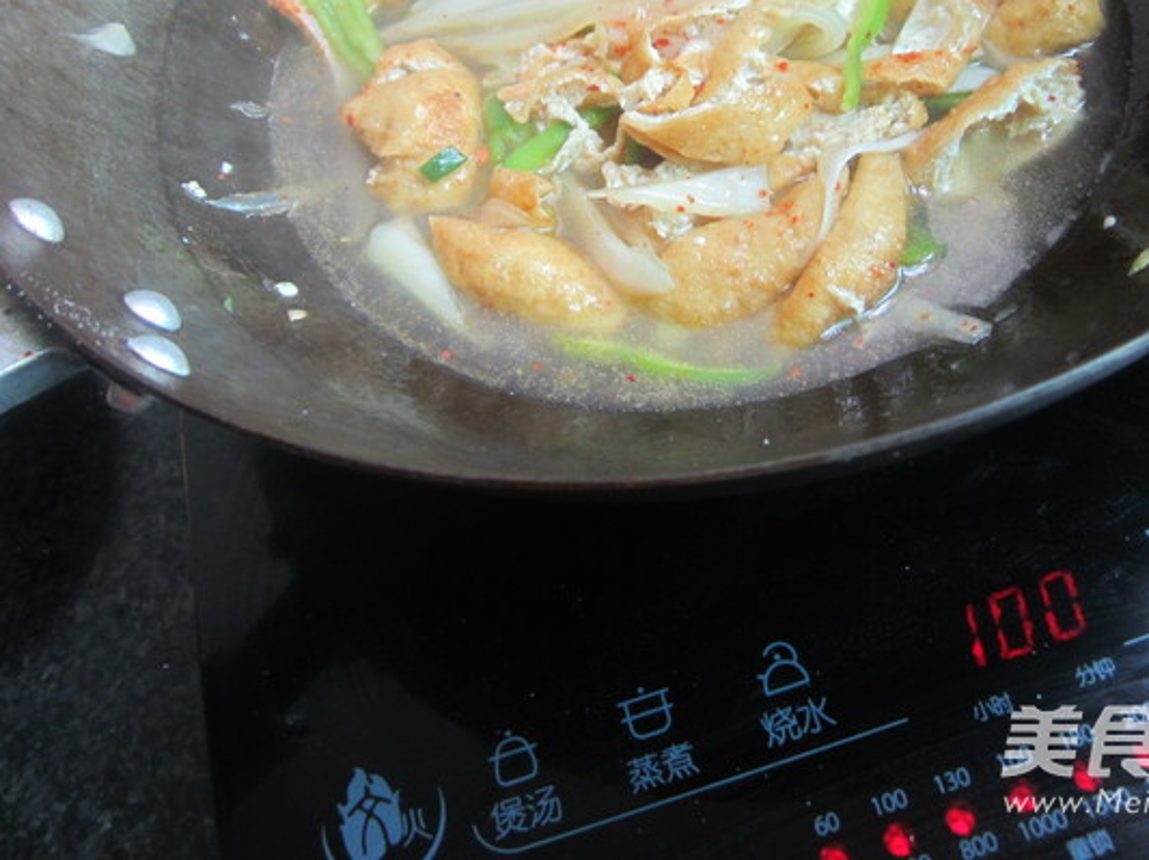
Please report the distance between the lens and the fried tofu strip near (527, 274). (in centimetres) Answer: 35.3
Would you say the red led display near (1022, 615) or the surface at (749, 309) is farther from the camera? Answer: surface at (749, 309)
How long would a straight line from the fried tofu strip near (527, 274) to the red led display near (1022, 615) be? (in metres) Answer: 0.128
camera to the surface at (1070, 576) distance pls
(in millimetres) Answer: 300
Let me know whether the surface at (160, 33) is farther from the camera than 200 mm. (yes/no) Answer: yes
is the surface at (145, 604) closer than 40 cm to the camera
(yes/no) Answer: yes
